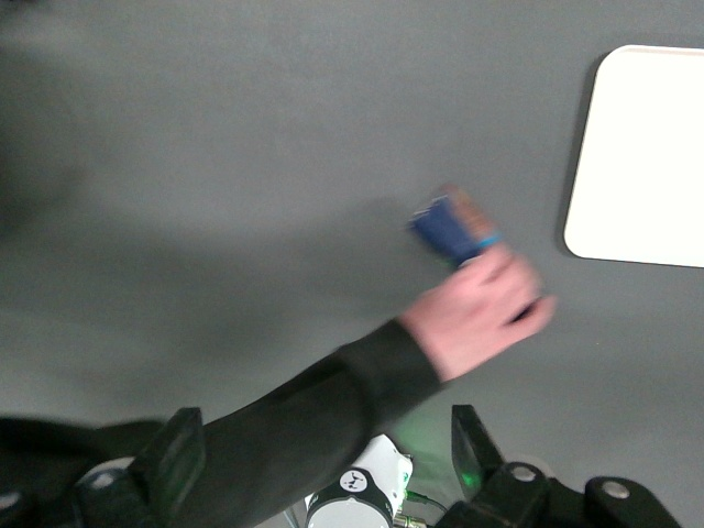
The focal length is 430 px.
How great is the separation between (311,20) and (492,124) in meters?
0.210

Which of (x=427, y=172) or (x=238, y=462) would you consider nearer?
(x=238, y=462)

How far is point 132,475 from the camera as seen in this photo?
4.46 inches

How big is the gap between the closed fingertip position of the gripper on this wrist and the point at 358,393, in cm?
15.8

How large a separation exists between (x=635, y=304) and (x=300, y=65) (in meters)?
0.464

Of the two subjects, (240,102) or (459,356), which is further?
(240,102)

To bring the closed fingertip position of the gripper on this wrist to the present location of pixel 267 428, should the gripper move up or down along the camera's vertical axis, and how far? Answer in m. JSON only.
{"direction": "down", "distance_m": 0.057}

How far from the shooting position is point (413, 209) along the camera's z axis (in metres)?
0.486

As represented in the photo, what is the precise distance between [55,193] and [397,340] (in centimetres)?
45.1

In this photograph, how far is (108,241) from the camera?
52.5 cm

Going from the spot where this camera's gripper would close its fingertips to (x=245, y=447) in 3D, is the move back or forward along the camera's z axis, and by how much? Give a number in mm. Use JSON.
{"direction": "forward", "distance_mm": 120}

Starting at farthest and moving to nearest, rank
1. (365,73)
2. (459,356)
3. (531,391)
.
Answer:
1. (531,391)
2. (365,73)
3. (459,356)

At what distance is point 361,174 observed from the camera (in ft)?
1.565

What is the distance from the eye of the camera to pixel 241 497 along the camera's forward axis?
0.267 metres

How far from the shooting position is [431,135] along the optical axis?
1.499 feet

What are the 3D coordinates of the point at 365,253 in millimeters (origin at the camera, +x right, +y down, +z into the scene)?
(13, -19, 509)

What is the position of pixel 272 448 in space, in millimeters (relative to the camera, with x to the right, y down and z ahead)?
(-56, 120, 286)

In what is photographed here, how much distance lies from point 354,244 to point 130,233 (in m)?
0.274

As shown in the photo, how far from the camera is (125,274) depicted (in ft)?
1.778

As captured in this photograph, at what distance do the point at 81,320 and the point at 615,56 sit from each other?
2.298 ft

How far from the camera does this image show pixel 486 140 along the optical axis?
1.477 feet

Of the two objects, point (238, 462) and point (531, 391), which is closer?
point (238, 462)

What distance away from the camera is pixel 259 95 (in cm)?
45.1

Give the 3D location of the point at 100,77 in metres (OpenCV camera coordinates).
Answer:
(-0.270, -0.204, 0.450)

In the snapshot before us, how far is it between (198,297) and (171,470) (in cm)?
44.9

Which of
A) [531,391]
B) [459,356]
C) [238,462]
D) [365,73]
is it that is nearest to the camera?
[238,462]

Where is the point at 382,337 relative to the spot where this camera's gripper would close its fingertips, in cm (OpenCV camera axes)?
(3.4, 0.2, 18.2)
